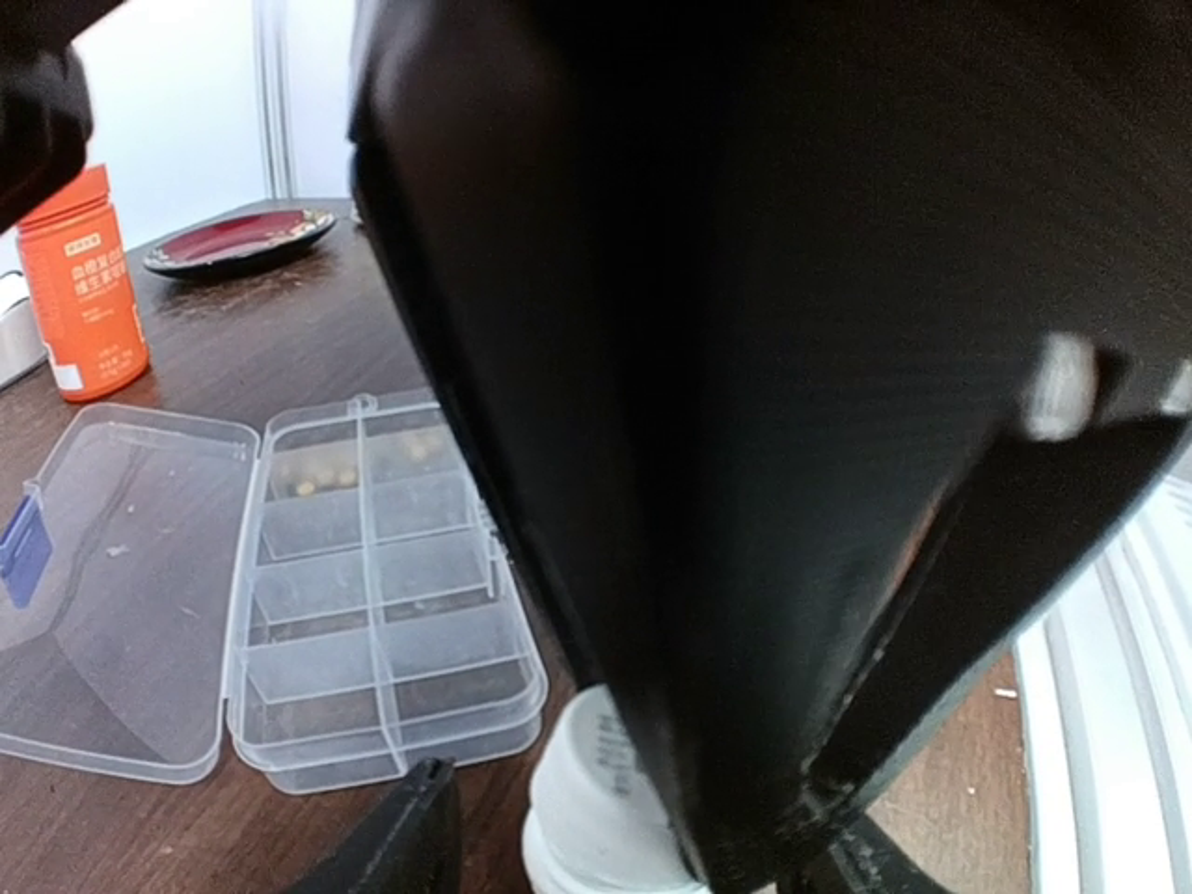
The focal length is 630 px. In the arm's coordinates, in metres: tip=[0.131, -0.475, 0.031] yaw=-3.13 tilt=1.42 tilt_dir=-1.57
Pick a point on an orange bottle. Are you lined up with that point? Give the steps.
Orange bottle: at (81, 325)
Spot straight below the gripper: (618, 790)
Offset right in the picture ≈ -0.246 m
Offset up in the picture ≈ 0.161 m
Picture right, in the arm's axes = (cos(yaw), sin(yaw)) = (cos(-3.13), sin(-3.13)) = (-1.000, -0.012)
Picture up, in the arm's axes = (-sin(yaw), cos(yaw)) = (0.012, -1.000)
Move = offset right · picture right + offset up · picture up = -0.246 · (-1.000, -0.012) + 0.161 · (0.012, -1.000) = (0.248, -0.158) m
Goal = tip + move = (0.131, -0.475) + (0.248, -0.158) = (0.379, -0.633) m
Length of the move = √(0.248² + (-0.158)²) = 0.294 m
Lined up (within 0.02 m)? 0.294 ≥ 0.02, so no
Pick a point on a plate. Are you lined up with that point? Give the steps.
Plate: at (220, 259)
Spot straight below the gripper: (618, 790)
Offset right in the picture ≈ -0.263 m
Offset up in the picture ≈ 0.314 m
Picture right, in the arm's axes = (cos(yaw), sin(yaw)) = (cos(-3.13), sin(-3.13)) = (-1.000, -0.012)
Picture up, in the arm's axes = (-sin(yaw), cos(yaw)) = (0.012, -1.000)
Move = offset right · picture right + offset up · picture up = -0.263 · (-1.000, -0.012) + 0.314 · (0.012, -1.000) = (0.267, -0.311) m
Goal = tip + move = (0.131, -0.475) + (0.267, -0.311) = (0.398, -0.786) m
Length of the move = √(0.267² + (-0.311)²) = 0.410 m
Lined up (within 0.02 m)? 0.410 ≥ 0.02, so no
